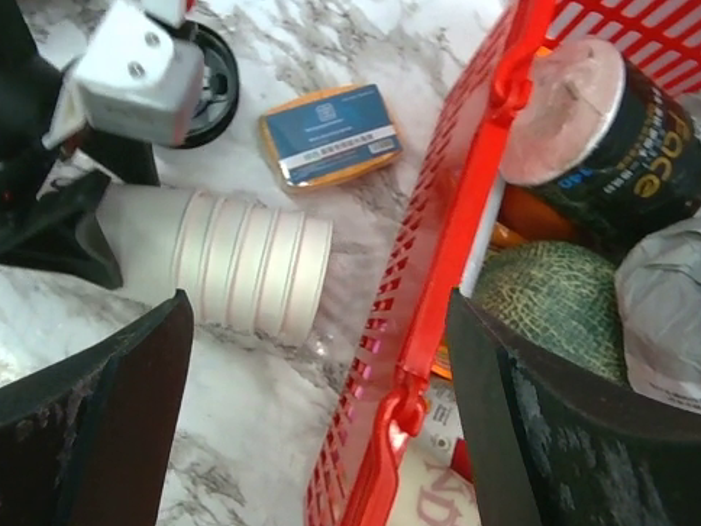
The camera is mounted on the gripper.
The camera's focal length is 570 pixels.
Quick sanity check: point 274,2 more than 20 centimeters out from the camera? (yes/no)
Yes.

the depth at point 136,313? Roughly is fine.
Its depth is about 45 centimeters.

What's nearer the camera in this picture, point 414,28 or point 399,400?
Point 399,400.

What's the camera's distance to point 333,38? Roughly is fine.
About 50 centimeters from the camera.

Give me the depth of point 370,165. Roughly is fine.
Its depth is about 46 centimeters.

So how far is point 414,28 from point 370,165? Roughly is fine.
15 centimeters

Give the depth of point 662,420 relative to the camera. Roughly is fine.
Depth: 7 centimeters.

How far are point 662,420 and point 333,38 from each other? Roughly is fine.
It comes to 49 centimeters.

